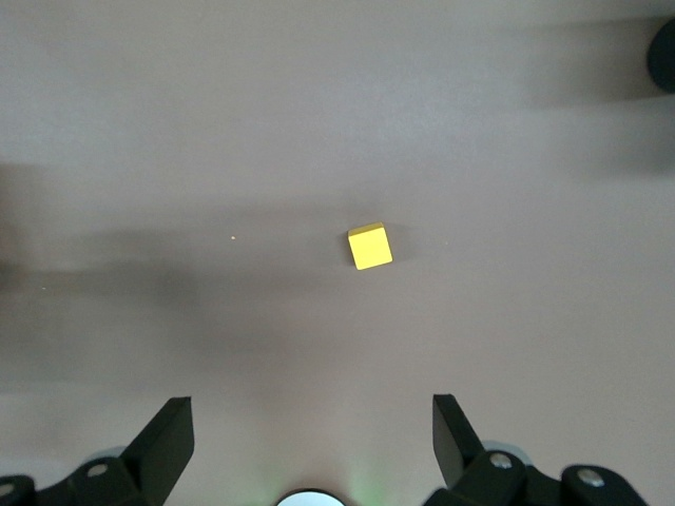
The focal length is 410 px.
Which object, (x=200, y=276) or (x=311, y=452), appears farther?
(x=311, y=452)

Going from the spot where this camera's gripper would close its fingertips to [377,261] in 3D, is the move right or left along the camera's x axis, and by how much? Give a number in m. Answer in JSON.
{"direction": "right", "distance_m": 0.060}

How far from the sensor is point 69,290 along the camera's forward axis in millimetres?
631

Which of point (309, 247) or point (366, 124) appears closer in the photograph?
point (366, 124)

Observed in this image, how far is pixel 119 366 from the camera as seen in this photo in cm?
66.1

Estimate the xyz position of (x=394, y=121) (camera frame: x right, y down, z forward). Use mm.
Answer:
(74, -180, 552)

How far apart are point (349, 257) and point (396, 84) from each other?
24.6 cm

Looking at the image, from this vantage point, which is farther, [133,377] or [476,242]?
[133,377]

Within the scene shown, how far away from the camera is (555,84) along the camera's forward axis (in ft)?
1.746

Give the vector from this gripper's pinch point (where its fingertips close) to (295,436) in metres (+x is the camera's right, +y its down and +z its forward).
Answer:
(-0.063, 0.246, 0.517)

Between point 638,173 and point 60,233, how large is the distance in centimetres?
83.6

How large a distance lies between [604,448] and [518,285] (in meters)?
0.329

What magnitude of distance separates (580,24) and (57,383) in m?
0.941

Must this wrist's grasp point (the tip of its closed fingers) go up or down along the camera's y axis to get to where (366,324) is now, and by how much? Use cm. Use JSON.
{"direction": "down", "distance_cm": 4.7}

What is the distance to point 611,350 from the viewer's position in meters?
0.621

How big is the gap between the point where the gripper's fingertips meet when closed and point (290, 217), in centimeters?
44.5

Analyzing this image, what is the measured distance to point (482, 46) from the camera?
1.721ft

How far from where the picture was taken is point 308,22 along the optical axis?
526mm

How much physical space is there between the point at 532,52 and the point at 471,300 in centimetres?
34.7

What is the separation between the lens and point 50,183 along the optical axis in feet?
1.938

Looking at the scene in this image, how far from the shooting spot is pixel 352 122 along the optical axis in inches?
21.84

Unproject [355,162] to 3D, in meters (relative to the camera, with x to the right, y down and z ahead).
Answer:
(0.022, -0.128, 0.568)

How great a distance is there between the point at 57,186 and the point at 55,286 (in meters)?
0.158

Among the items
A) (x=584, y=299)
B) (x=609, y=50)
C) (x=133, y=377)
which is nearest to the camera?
(x=609, y=50)

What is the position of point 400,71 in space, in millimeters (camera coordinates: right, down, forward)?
(79, -242, 536)

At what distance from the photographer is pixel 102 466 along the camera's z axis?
0.104 meters

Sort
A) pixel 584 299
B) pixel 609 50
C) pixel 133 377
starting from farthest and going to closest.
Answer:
1. pixel 133 377
2. pixel 584 299
3. pixel 609 50
